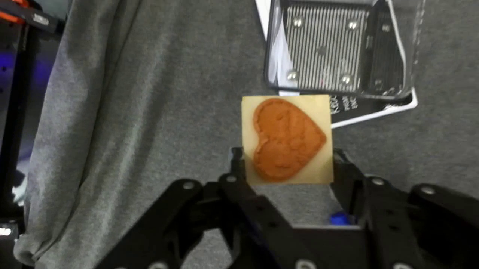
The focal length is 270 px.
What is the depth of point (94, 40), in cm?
28.2
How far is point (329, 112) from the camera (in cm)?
16.5
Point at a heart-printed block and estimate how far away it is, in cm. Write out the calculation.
Pixel: (292, 136)
Edges: (253, 115), (304, 166)
Size in pixels = sqrt((304 - 253)**2 + (166 - 115)**2) = 72 px
Actual size ~ 4.2 cm
Depth = focal length * actual size / size in pixels = 270 * 4.2 / 72 = 15.8 cm
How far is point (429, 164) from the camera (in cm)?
27.7
